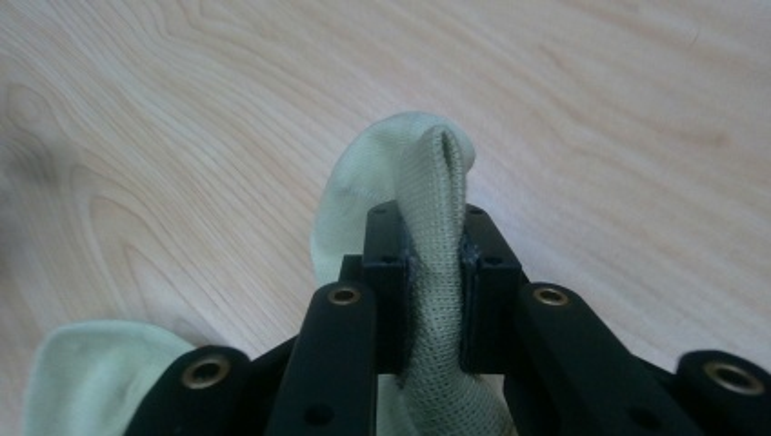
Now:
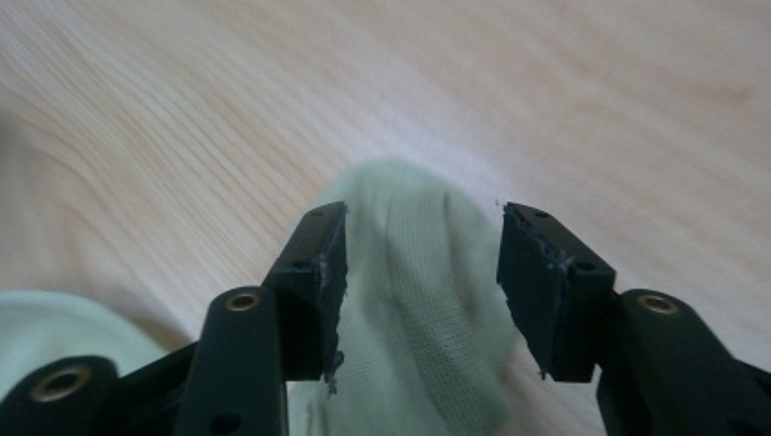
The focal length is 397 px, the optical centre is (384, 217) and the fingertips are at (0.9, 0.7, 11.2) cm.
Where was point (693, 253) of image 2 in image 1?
[680, 281]
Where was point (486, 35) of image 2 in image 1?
[492, 88]
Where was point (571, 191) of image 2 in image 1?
[572, 227]
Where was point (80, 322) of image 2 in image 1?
[151, 347]
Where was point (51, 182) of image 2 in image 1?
[117, 226]
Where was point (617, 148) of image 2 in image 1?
[611, 188]
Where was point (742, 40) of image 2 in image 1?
[716, 93]
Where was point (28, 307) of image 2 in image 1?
[104, 334]
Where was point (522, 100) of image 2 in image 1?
[526, 146]
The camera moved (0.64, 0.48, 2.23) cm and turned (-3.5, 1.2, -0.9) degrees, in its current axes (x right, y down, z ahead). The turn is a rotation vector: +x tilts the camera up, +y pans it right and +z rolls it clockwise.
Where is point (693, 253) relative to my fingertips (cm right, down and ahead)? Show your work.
Match in image 1: (680, 281)
Lens distortion: small
Corrected for the turn = (680, 281) rotated by (3.5, -1.2, 0.9) degrees = (664, 260)
Parallax in x = 664 - 693 = -29 px
Pixels from centre = 664 - 384 = 280 px
Depth = (focal length * move right - pixels from centre * move ahead) / parallax = (397 * 0.64 - 280 * 2.23) / (-29) = (254.08 - 624.4) / (-29) = -370.32 / (-29) = 12.8 cm
Right of the camera = (x - centre x) * depth / focal length = (693 - 384) * 12.8 / 397 = 10.0 cm
Down from the camera = (y - centre y) * depth / focal length = (253 - 217) * 12.8 / 397 = 1.2 cm
Offset = (right, down, depth) - fingertips = (10.0, 1.2, 12.8) - (0.9, 0.7, 11.2) = (9.1, 0.5, 1.6) cm
Is that point where the fingertips would close? no
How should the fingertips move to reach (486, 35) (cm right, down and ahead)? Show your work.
Match in image 1: (492, 88)
Lens distortion: small
Corrected for the turn = (492, 88) rotated by (3.5, -1.2, 0.9) degrees = (488, 63)
Parallax in y = 63 - 35 = 28 px
Pixels from centre = 63 - 217 = -154 px
Depth = (focal length * move down - pixels from centre * move ahead) / parallax = (397 * 0.48 - (-154) * 2.23) / 28 = (190.56 - (-343.42)) / 28 = 533.98 / 28 = 19.1 cm
Right of the camera = (x - centre x) * depth / focal length = (486 - 384) * 19.1 / 397 = 4.9 cm
Down from the camera = (y - centre y) * depth / focal length = (35 - 217) * 19.1 / 397 = -8.8 cm
Offset = (right, down, depth) - fingertips = (4.9, -8.8, 19.1) - (0.9, 0.7, 11.2) = (4.0, -9.5, 7.9) cm
Is that point where the fingertips would close? no
